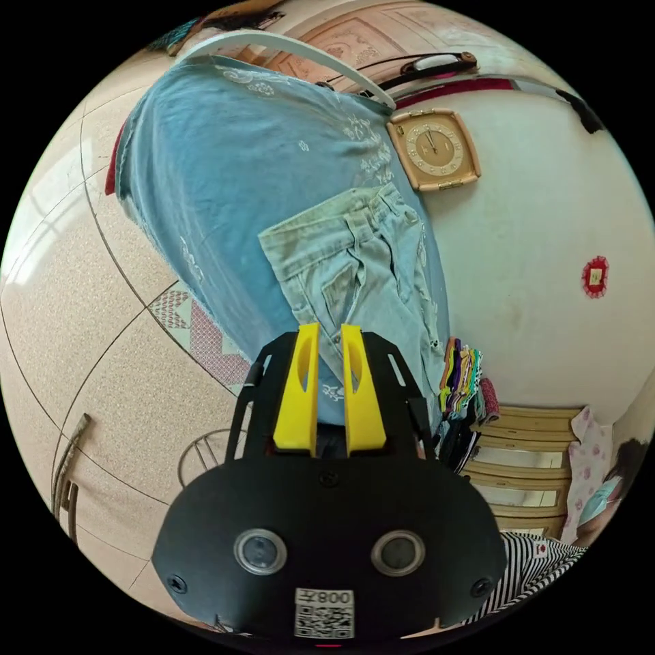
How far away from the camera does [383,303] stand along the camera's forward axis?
1.228 feet

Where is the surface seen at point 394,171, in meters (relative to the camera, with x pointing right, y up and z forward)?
(0.215, 0.535, 0.484)

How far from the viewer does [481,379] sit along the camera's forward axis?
4.235 ft

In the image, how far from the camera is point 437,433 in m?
1.08

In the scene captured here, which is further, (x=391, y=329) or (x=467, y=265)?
(x=467, y=265)

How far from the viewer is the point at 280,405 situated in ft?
0.24

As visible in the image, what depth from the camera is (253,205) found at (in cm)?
18.3

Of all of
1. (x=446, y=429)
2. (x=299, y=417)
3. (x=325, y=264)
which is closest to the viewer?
(x=299, y=417)

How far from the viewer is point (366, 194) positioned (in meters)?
0.33

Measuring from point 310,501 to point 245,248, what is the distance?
0.808 ft

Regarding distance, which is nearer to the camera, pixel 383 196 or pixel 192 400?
pixel 383 196

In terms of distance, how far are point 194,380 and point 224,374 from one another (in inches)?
5.32

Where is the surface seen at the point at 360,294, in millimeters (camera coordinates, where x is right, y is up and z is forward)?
(52, 65, 322)

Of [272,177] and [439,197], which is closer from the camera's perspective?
[272,177]

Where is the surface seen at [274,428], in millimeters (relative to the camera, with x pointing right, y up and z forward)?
(-21, -36, 65)

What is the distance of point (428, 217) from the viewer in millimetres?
751

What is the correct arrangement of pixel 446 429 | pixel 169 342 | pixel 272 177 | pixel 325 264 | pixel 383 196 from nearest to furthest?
pixel 272 177 < pixel 325 264 < pixel 383 196 < pixel 169 342 < pixel 446 429

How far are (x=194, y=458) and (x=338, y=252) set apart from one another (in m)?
0.94

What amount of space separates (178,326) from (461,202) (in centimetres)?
131.7

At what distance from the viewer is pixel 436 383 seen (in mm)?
844

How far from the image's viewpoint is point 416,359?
526mm

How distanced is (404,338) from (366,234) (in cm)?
26.6

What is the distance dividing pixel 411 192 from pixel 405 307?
20.66 inches
